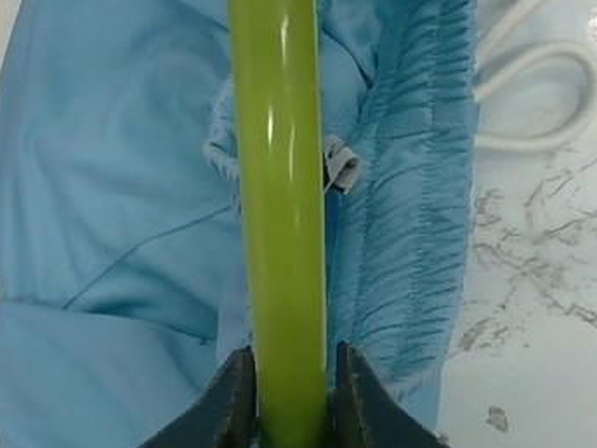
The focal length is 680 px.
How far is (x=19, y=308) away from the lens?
30.3 cm

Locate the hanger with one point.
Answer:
(268, 122)

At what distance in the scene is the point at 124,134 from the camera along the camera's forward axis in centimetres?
27.7

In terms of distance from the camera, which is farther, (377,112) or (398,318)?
(377,112)

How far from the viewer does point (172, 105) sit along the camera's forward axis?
27.5cm

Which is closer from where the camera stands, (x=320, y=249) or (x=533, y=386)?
(x=320, y=249)

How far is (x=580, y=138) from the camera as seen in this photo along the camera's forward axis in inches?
10.18

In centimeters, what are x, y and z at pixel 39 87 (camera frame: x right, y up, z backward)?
(-11.0, 5.7, -29.5)

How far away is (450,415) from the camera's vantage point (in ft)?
0.902

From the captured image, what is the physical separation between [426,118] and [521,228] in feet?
0.233

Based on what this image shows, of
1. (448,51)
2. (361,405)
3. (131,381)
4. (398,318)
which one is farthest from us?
(131,381)

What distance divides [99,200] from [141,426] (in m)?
0.095

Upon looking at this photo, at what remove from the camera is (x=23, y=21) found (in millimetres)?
322

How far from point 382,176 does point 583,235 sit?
0.294 ft

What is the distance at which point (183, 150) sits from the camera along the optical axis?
27.8 centimetres

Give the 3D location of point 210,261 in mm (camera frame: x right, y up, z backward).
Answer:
(-36, -16, -281)

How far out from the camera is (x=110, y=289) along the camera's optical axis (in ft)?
0.954

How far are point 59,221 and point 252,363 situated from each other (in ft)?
0.636
